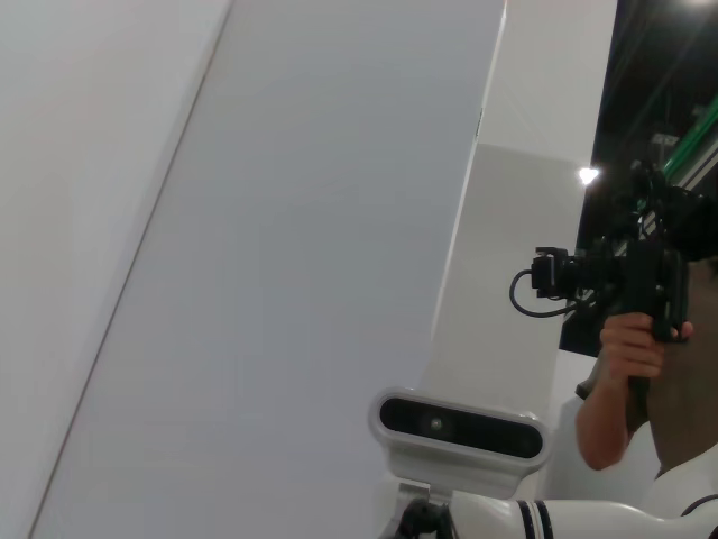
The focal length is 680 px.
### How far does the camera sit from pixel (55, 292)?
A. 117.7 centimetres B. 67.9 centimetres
B

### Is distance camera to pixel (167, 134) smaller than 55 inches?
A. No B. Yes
B

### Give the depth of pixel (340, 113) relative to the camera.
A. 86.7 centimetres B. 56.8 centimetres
A

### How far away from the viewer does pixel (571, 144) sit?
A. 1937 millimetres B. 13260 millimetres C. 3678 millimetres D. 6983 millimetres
A

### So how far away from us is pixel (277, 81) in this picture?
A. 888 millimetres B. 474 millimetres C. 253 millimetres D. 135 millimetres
A

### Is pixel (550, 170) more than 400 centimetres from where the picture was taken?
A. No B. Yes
A

